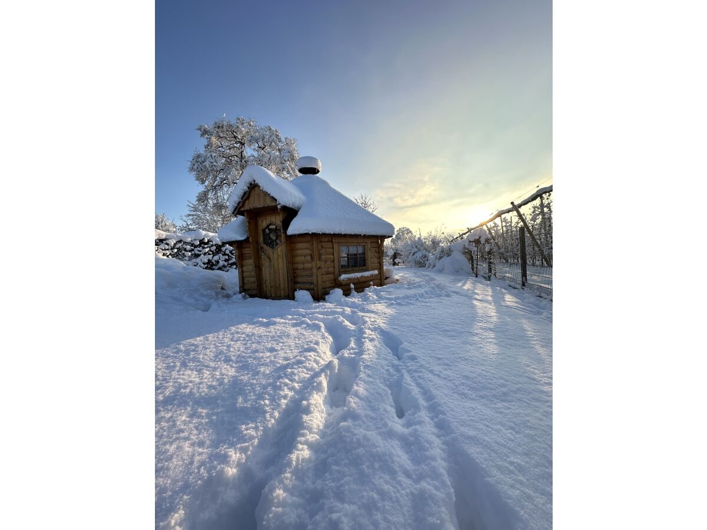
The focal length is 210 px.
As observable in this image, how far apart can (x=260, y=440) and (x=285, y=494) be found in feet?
1.55

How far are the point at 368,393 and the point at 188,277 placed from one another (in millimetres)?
7438

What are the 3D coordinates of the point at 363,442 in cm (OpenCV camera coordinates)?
(7, 122, 146)

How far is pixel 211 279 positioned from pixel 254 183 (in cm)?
380

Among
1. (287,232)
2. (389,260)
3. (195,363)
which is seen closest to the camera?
(195,363)

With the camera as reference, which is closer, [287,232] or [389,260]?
[287,232]

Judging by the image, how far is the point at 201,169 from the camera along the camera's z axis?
1381 centimetres

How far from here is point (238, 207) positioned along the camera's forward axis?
23.1 ft

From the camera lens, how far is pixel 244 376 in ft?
7.57

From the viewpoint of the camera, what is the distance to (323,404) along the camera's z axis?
192 centimetres

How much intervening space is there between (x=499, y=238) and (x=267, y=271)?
35.0 feet

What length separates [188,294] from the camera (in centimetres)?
617

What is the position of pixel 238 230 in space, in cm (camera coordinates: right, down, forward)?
(-408, -123, 757)

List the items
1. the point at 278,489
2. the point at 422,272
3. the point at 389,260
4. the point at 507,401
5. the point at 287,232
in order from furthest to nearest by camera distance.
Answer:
1. the point at 389,260
2. the point at 422,272
3. the point at 287,232
4. the point at 507,401
5. the point at 278,489

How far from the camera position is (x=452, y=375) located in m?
2.25

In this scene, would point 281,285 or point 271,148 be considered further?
point 271,148

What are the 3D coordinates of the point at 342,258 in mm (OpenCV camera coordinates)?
(-394, -233, 7301)

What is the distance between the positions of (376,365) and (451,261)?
11.7m

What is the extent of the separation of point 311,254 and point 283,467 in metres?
5.56

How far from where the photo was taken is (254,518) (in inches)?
46.7

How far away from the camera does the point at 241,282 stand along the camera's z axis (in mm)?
7758

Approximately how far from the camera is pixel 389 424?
1630mm

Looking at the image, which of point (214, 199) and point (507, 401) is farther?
point (214, 199)
